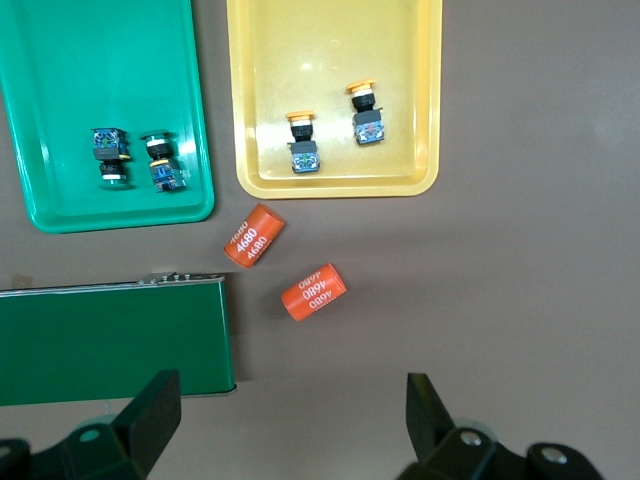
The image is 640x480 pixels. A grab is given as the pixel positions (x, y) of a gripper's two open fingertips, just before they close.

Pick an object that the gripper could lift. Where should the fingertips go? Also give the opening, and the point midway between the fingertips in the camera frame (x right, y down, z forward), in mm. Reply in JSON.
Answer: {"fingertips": [[236, 220], [274, 250]], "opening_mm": 66, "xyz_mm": [-93, -8, 536]}

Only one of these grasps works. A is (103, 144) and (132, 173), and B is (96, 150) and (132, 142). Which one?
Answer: B

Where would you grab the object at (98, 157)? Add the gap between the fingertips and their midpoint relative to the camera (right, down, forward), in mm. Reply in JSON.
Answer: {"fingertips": [[89, 157], [144, 152]], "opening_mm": 76, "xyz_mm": [-277, -116, 518]}

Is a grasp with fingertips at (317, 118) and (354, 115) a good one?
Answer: No

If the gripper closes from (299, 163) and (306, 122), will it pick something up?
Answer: No

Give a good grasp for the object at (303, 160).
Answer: [[283, 145], [322, 140]]

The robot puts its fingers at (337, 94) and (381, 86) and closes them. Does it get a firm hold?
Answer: Yes

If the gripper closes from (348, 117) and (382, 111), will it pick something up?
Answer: Yes

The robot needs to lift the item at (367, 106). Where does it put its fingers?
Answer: [[344, 117], [385, 108]]

